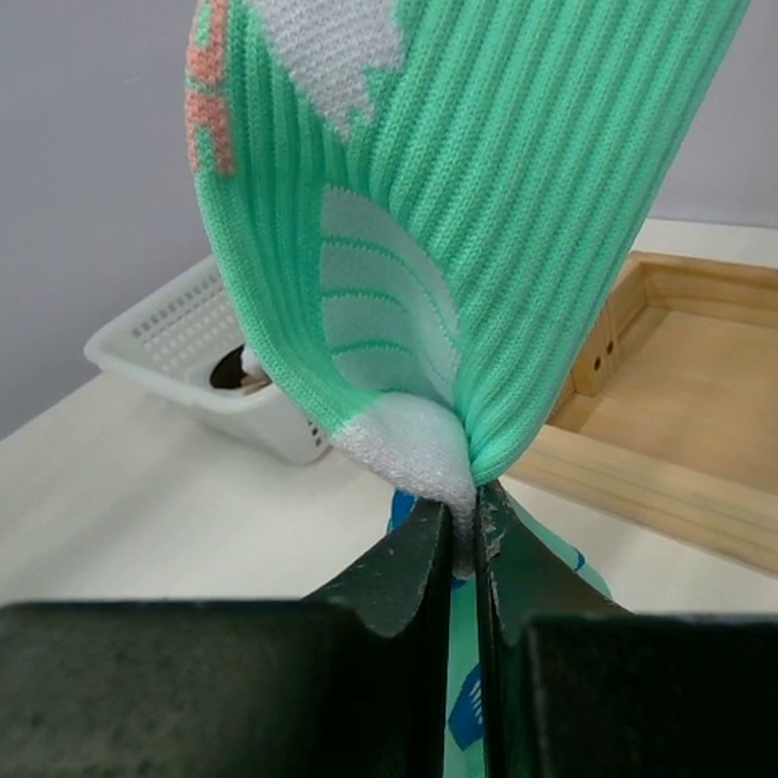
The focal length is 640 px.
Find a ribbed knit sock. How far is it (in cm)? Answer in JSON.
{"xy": [428, 174], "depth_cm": 9.6}
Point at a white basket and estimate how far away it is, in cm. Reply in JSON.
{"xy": [166, 344], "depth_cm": 60.7}
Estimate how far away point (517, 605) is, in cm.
7.5
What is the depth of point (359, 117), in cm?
9.1
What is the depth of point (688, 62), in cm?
9.6
